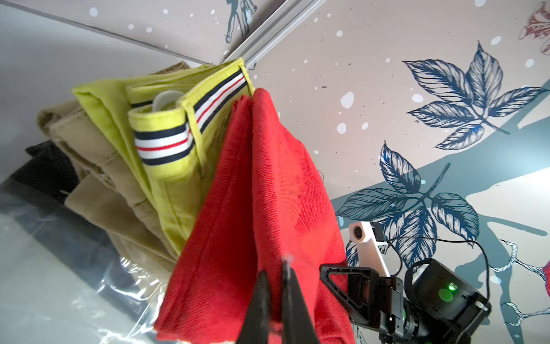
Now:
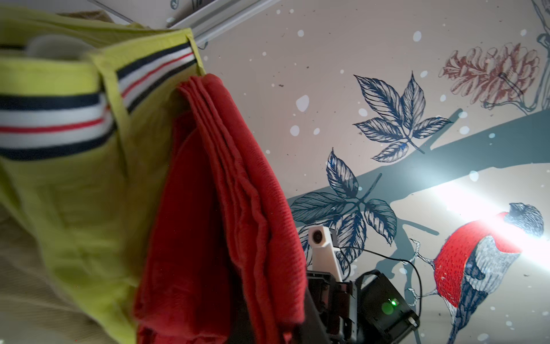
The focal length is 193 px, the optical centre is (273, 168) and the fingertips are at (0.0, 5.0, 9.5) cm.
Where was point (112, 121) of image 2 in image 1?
[192, 139]
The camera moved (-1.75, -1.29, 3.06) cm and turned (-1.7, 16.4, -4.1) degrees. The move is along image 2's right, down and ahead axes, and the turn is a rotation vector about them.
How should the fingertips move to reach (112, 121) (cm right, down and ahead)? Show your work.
Match in image 1: (192, 139)
Lens distortion: small
Without the rotation = (192, 139) rotated by (1.7, -16.4, 4.1) degrees = (118, 118)
Disparity in x = 118 - 112 = 6 px, too small to triangulate
Depth by eye ~ 8.2 cm
Right of the camera = (x - centre x) * depth / focal length = (112 - 273) * 8.2 / 193 = -6.8 cm
Down from the camera = (y - centre y) * depth / focal length = (121 - 168) * 8.2 / 193 = -2.0 cm
Offset = (right, down, depth) - fingertips = (-6.8, -2.0, 8.2) - (0.0, 5.0, 9.5) = (-6.8, -7.0, -1.3) cm
If I closed now, would that point be between the fingertips? no
